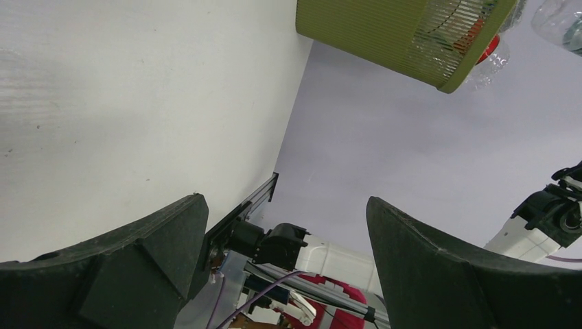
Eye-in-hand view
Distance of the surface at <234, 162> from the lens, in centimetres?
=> About 48.3 cm.
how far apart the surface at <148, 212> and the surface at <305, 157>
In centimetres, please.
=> Roughly 58.7 cm in a straight line.
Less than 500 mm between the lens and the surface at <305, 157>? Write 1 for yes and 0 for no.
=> 0
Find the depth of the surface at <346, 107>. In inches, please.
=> It's 31.2 in away.
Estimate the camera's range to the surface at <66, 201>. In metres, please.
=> The depth is 0.195 m.
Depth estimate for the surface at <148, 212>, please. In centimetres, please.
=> About 29.4 cm.
